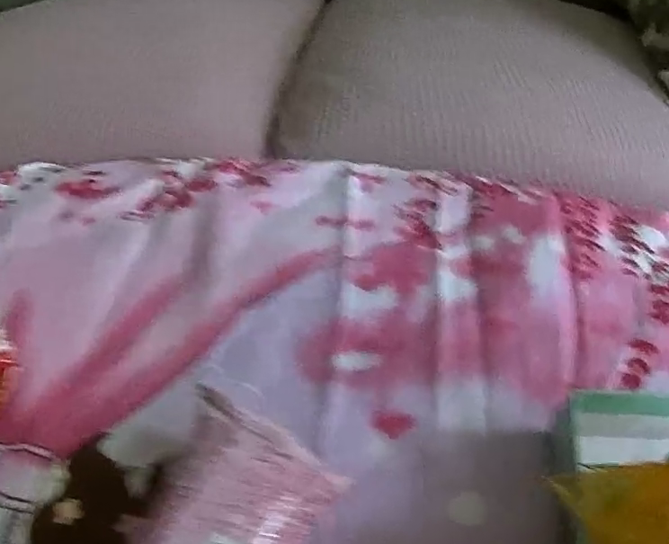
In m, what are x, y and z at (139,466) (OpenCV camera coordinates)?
(-0.076, 0.071, 0.194)

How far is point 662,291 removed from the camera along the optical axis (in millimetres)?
272

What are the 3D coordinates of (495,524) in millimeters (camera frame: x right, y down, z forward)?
(60, 89, 179)

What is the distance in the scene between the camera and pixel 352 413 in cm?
21.2

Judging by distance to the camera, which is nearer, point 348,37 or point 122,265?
point 122,265

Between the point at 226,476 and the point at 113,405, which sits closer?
the point at 226,476

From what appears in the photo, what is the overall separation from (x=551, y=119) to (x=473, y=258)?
0.197 m

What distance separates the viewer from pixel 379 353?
0.232m

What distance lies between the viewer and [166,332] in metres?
0.240

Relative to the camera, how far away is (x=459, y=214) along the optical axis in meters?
0.309

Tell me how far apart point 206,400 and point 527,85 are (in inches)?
15.16

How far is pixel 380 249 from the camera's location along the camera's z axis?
0.280 m

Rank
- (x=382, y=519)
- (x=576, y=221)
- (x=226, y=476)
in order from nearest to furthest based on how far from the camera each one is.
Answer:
(x=226, y=476), (x=382, y=519), (x=576, y=221)

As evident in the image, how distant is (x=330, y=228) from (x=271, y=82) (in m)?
0.280

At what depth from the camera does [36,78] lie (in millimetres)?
489

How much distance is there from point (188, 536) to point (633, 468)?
0.448 ft

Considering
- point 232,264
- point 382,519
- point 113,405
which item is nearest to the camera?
point 382,519

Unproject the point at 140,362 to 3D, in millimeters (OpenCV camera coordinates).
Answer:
(-84, 36, 228)

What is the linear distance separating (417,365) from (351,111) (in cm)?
24.9

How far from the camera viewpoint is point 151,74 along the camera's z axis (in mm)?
478

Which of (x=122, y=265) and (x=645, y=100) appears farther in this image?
(x=645, y=100)

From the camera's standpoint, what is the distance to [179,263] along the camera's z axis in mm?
270

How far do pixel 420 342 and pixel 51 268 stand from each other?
0.192m
